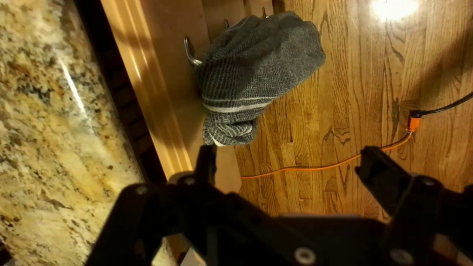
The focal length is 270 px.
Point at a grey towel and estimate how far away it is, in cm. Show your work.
Location: (265, 55)
Edges: (214, 41), (275, 98)
Size in pixels = √((275 − 214)² + (98 − 41)²) = 83 px
Real size ≈ 10.1 cm
Distance from the camera = focal length × real size ÷ size in pixels = 270 × 10.1 ÷ 83 = 32.9 cm
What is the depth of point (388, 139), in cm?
106.6
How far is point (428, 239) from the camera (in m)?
0.075
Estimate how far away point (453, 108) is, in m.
0.945
